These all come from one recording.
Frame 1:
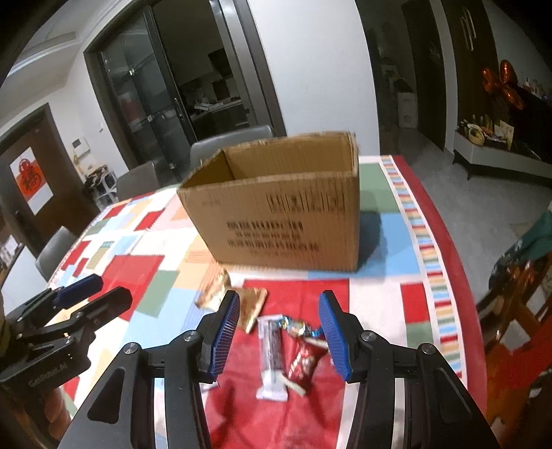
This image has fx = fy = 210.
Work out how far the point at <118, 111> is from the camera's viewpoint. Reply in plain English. About 1303 mm from the camera.
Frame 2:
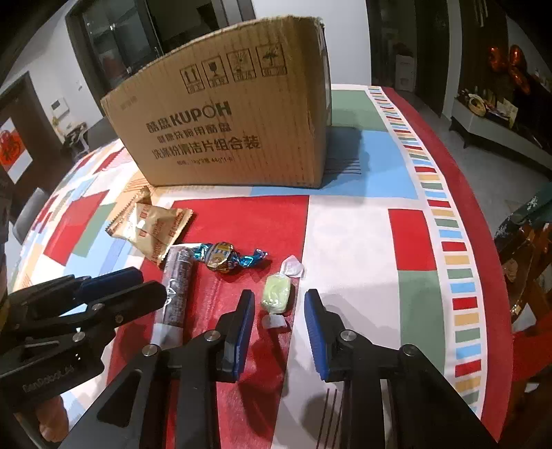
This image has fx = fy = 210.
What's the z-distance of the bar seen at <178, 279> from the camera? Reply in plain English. The bar seen at <178, 279> sits about 148 mm away.
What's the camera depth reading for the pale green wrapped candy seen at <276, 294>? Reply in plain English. I'd estimate 136 mm.
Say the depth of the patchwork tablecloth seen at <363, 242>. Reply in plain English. I'd estimate 156 mm.
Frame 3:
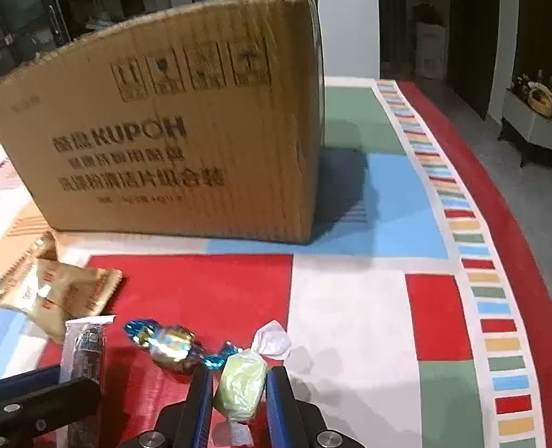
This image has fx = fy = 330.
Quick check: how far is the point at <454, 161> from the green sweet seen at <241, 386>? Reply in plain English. I'd say 296 mm.
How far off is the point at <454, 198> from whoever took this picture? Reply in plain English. 252 mm.
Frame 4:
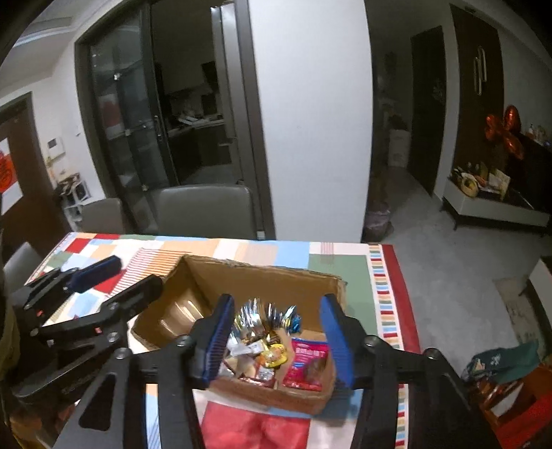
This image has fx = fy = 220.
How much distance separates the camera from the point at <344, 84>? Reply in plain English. The point at <344, 84> sits about 926 mm away.
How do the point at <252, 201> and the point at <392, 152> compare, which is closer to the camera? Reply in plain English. The point at <252, 201>, by the look of it.
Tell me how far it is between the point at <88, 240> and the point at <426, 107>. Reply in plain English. ~3412 mm
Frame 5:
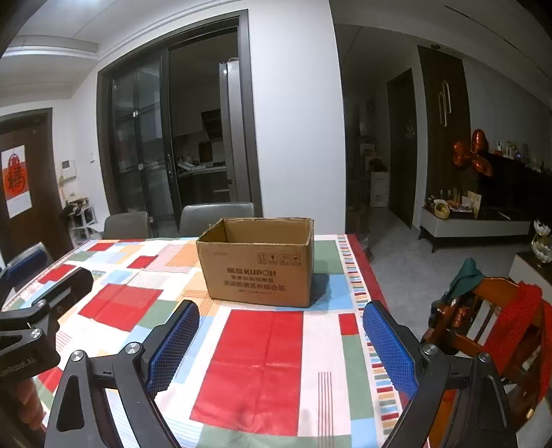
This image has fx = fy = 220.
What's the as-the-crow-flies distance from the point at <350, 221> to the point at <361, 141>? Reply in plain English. Roughly 2308 mm in a straight line.
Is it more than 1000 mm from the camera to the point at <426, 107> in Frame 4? Yes.
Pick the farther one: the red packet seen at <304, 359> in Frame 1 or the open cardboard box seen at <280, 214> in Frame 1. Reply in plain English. My answer is the open cardboard box.
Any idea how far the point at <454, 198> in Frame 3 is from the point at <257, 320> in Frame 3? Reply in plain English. Close to 194 mm.
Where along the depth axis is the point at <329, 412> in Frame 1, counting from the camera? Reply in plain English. The camera is 162 mm from the point at <329, 412> in Frame 1.
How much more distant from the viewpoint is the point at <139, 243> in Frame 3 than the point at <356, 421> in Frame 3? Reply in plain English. Estimated 106 mm.
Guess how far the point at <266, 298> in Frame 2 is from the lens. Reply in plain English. 136 mm.
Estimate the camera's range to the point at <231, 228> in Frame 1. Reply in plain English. 280 mm, roughly.
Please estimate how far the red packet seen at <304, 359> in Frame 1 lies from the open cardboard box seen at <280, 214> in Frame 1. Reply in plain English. My estimate is 163 mm.
